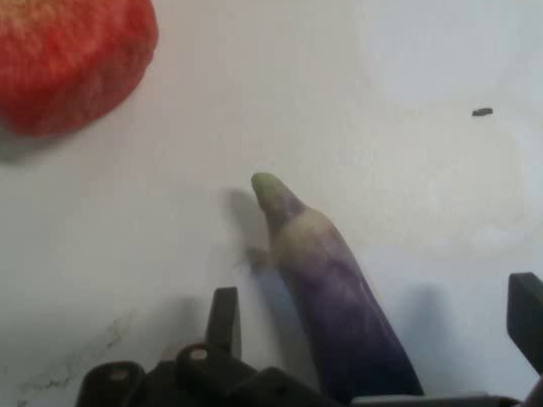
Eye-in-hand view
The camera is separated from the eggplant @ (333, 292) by 0.20 meters.
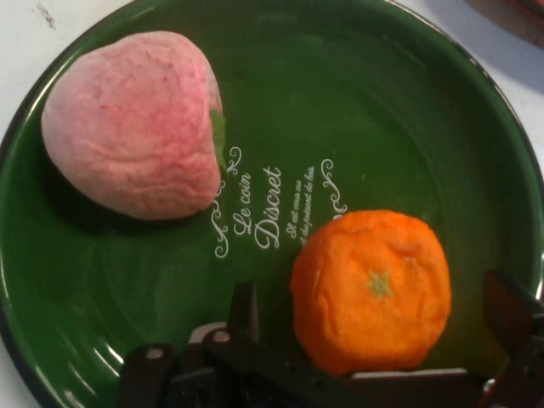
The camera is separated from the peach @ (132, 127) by 0.18 meters.
